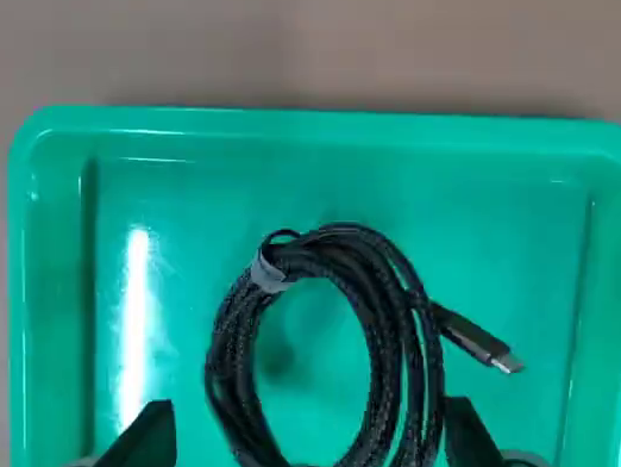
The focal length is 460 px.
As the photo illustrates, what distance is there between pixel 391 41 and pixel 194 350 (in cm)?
20.2

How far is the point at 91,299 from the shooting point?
295 millimetres

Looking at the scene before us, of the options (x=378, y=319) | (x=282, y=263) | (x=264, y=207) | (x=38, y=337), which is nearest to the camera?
(x=378, y=319)

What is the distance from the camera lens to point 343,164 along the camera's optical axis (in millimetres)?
238

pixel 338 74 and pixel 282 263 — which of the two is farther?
pixel 338 74

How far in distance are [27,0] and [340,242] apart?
251mm

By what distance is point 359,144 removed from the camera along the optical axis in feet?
0.715

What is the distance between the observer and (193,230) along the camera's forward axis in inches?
10.57

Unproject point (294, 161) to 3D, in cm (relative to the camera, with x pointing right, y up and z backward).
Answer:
(-0.8, 3.8, -24.5)

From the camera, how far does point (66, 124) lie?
0.259m

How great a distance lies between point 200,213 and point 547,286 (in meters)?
0.188

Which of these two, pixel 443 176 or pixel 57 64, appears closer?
pixel 443 176

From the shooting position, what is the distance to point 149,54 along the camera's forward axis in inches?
10.54

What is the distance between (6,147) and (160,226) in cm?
11.8

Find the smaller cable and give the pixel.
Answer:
(327, 371)

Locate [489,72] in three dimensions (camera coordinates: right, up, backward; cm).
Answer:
(8.6, 7.7, -21.6)

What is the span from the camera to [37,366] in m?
0.278

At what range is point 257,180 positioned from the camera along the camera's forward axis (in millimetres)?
255
